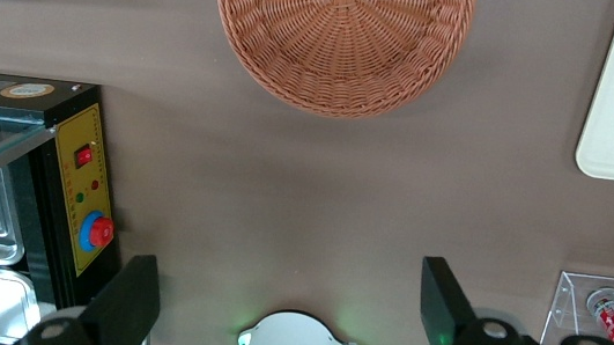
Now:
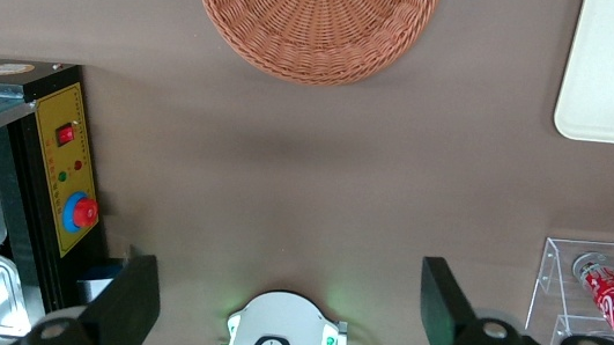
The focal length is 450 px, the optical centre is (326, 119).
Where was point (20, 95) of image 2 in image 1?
[40, 121]
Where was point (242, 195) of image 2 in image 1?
[256, 217]
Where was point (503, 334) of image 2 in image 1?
on the gripper
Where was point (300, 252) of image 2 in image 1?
[312, 275]
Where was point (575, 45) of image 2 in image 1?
[601, 84]
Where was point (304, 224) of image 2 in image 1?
[318, 248]
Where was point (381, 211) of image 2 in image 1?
[395, 238]
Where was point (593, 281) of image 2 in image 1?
[608, 319]
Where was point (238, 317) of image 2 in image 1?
[249, 336]
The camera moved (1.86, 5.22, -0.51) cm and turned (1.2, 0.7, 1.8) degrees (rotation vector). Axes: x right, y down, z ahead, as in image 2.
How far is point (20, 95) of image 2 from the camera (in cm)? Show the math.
Same point in image 1: (40, 121)
Lens distortion: small
Corrected for the turn = (40, 121) rotated by (-1.2, -0.7, -1.8) degrees = (32, 140)
Shift in y = 140 − 95 = 45 px
Pixels from centre = 140 − 119 = 21 px
Depth = (focal length × move down − pixels from centre × move ahead) / shift = (450 × 5.22 − 21 × (-0.51)) / 45 = (2349 − (-10.71)) / 45 = 2359.71 / 45 = 52.4 cm
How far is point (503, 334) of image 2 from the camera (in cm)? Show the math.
Same point in image 1: it moves with the camera, so can't triangulate
Depth ≈ 10.1 cm
